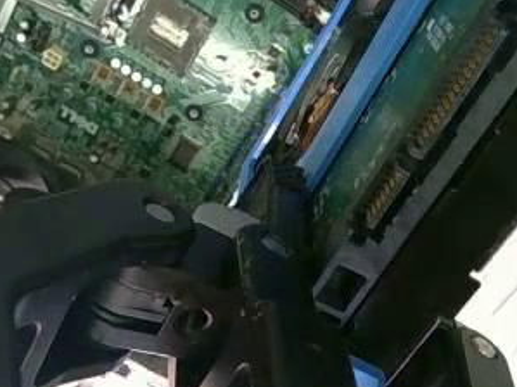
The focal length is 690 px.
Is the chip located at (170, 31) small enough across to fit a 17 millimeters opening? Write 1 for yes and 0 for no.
0
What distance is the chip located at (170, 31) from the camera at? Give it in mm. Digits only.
417
